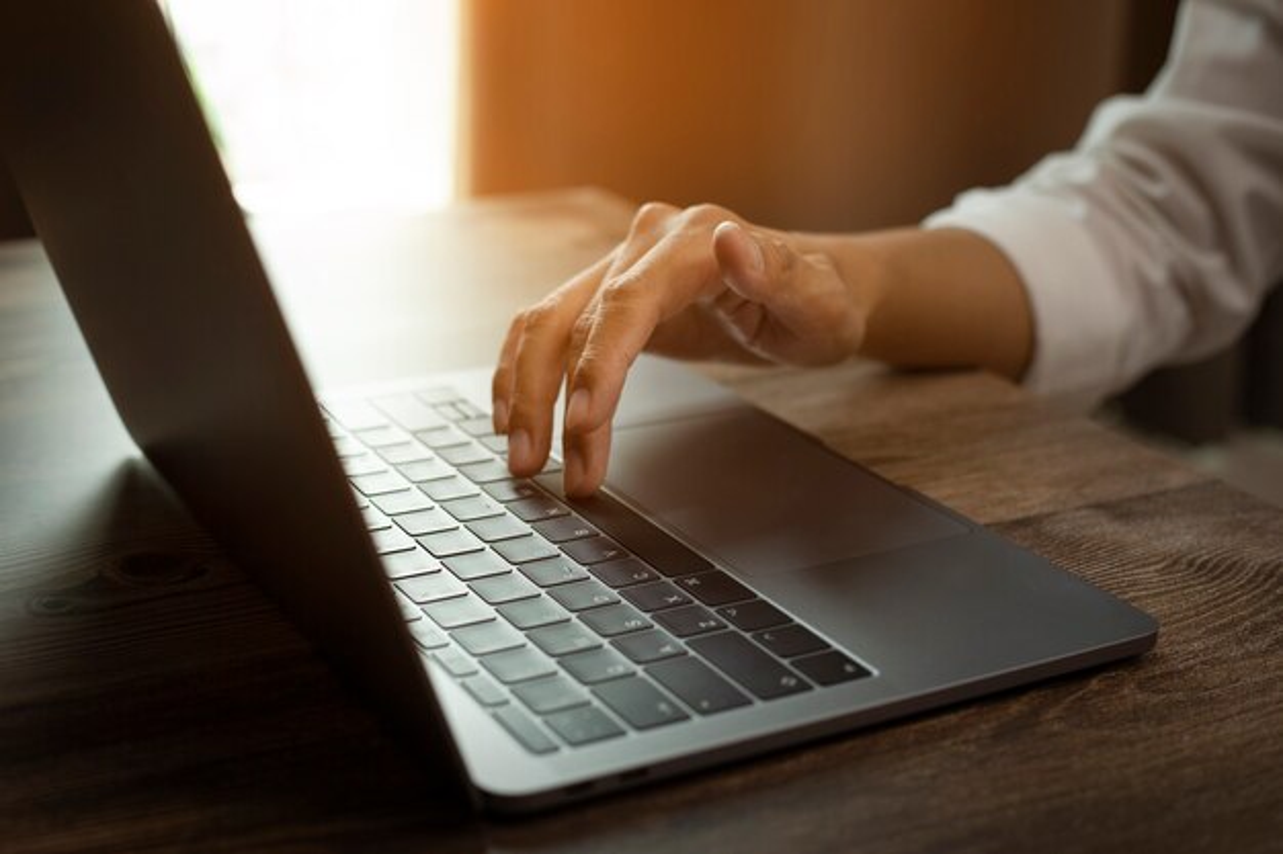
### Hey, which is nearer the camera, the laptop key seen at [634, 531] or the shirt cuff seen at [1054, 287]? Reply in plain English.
Of the laptop key seen at [634, 531] and the shirt cuff seen at [1054, 287], the lower depth value goes to the laptop key.

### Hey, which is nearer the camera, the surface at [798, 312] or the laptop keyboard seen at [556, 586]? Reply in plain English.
Of the surface at [798, 312] and the laptop keyboard seen at [556, 586], the lower depth value goes to the laptop keyboard seen at [556, 586].

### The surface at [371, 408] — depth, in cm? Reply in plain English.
The camera sees the surface at [371, 408] at a depth of 99.4 cm.

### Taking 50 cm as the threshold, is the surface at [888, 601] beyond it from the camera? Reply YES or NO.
YES

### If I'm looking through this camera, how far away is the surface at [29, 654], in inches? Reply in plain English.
The distance between the lens and the surface at [29, 654] is 32.0 in.

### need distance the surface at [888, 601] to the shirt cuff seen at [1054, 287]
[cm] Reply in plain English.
The vector from the surface at [888, 601] to the shirt cuff seen at [1054, 287] has a length of 40.2 cm.

